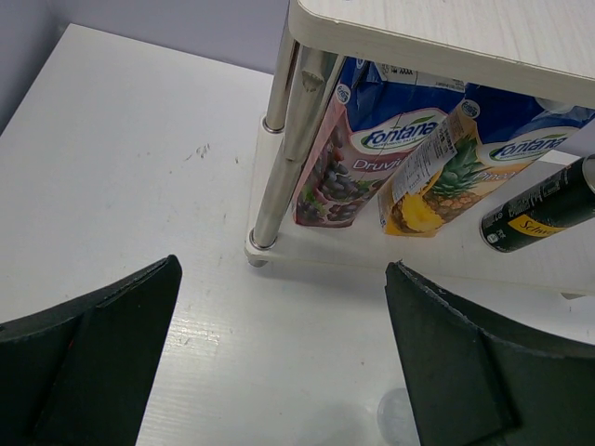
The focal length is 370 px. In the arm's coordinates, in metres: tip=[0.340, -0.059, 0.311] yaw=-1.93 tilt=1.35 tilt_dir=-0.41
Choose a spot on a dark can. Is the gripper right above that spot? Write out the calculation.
Dark can: at (559, 203)
Spot straight below the gripper: (233, 354)
Error right in the image ~ 0.298 m
Error up in the image ~ 0.131 m
Image right, in the arm's axes = (cos(yaw), sin(yaw)) = (cos(-1.93), sin(-1.93)) = (-0.352, -0.936)
Image up, in the arm's axes = (-sin(yaw), cos(yaw)) = (0.936, -0.352)
Move = error right * image right + error up * image up = 0.298 * (-0.352, -0.936) + 0.131 * (0.936, -0.352) = (0.018, -0.325) m
Goal = tip + move = (0.340, -0.059) + (0.018, -0.325) = (0.358, -0.384) m
Length of the move = sqrt(0.018**2 + (-0.325)**2) = 0.325 m
Lined up (within 0.02 m)? 0.325 >= 0.02, so no
